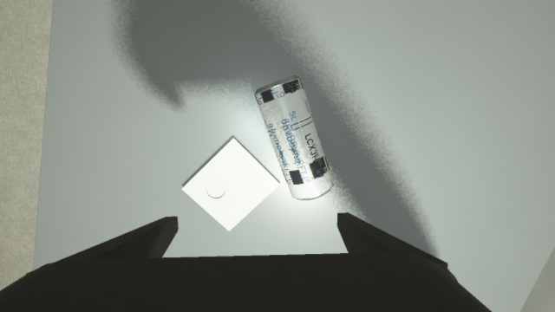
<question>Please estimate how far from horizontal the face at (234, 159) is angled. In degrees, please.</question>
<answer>0</answer>
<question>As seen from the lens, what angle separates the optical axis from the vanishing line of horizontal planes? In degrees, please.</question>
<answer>77</answer>
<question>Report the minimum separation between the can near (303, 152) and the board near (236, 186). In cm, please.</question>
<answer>1.3</answer>
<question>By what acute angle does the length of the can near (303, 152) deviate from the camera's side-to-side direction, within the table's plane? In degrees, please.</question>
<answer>70</answer>
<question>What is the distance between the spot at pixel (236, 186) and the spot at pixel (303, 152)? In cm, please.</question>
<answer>10.4</answer>
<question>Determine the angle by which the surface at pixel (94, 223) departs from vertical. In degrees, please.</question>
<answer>90</answer>
